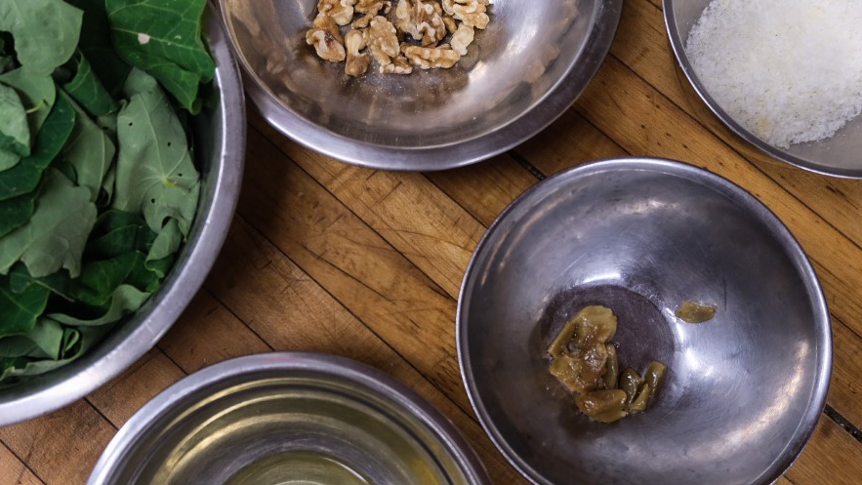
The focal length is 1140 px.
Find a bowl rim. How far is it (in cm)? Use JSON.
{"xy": [794, 255], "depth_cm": 49.8}
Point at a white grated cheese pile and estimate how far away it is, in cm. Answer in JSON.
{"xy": [798, 47], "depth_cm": 54.7}
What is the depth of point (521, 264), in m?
0.53
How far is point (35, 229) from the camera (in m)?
0.45
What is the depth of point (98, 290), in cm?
46.7
